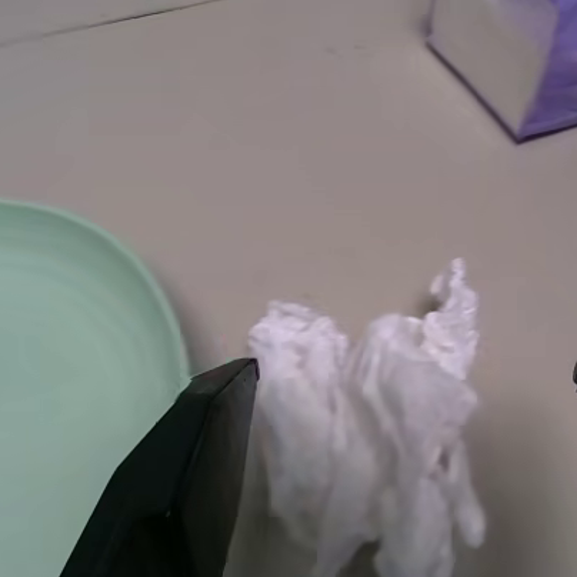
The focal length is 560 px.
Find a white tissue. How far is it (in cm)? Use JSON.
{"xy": [360, 436], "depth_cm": 15.2}
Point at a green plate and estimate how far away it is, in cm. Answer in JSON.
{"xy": [46, 360], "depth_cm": 18.7}
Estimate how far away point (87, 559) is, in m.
0.07
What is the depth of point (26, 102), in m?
0.28
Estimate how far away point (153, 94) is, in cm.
28.4
